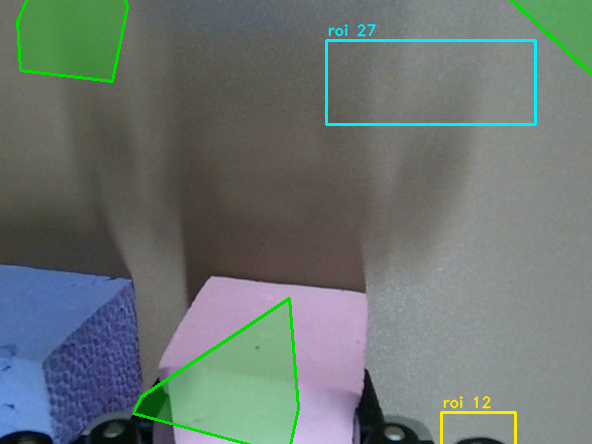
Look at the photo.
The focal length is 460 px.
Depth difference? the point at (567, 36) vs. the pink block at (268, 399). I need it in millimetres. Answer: 21 millimetres.
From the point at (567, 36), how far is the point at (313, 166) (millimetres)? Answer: 92 millimetres.
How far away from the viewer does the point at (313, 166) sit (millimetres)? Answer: 169 millimetres.
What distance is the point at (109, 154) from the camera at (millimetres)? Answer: 176 millimetres.
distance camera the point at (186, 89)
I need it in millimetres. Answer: 165 millimetres.
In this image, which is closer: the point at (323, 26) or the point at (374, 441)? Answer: The point at (374, 441).
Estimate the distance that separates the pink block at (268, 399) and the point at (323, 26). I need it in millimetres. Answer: 119 millimetres.
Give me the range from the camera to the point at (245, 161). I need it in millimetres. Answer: 171 millimetres.
